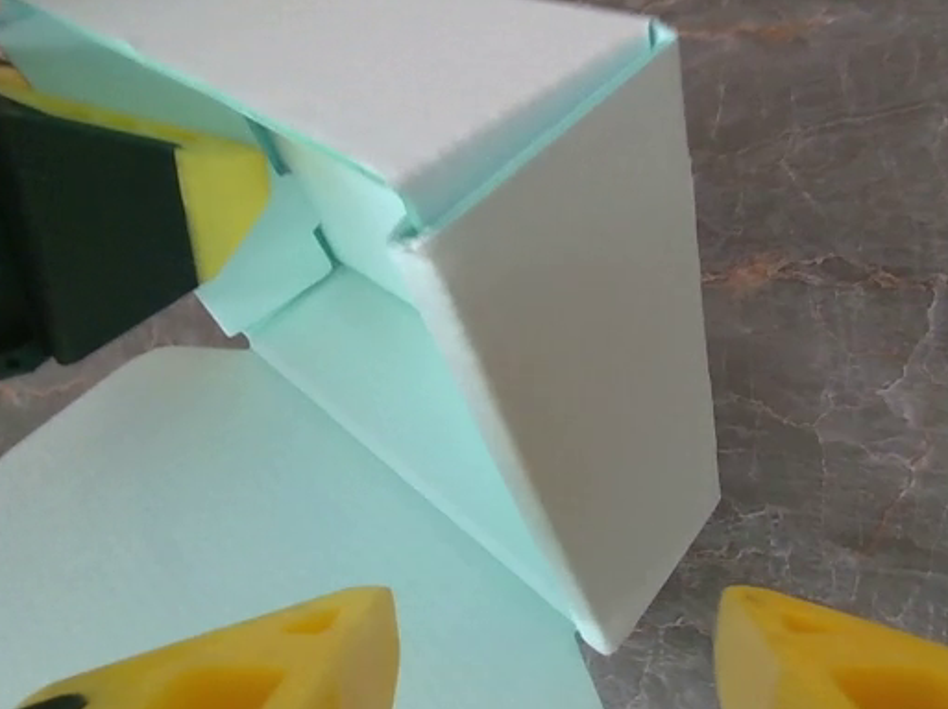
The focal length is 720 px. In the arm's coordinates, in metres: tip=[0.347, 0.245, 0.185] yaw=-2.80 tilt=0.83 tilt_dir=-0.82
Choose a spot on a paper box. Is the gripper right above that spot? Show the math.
Paper box: pixel (464, 279)
Going straight down, the gripper lands at: (634, 607)
Error right in the picture ~ 0.005 m (measured in the arm's xy plane; from this camera angle, the point appears left of the landing spot)
Error up in the picture ~ 0.033 m
Picture right, in the arm's axes = (cos(yaw), sin(yaw)) = (cos(-2.80), sin(-2.80)) = (-0.942, -0.335)
Picture up, in the arm's axes = (-sin(yaw), cos(yaw)) = (0.335, -0.942)
Move = error right * picture right + error up * picture up = 0.005 * (-0.942, -0.335) + 0.033 * (0.335, -0.942) = (0.006, -0.033) m
New position = tip + move = (0.347, 0.245) + (0.006, -0.033) = (0.353, 0.212) m
Length of the move = sqrt(0.006**2 + (-0.033)**2) = 0.034 m
Lined up (within 0.02 m)? 0.034 >= 0.02, so no
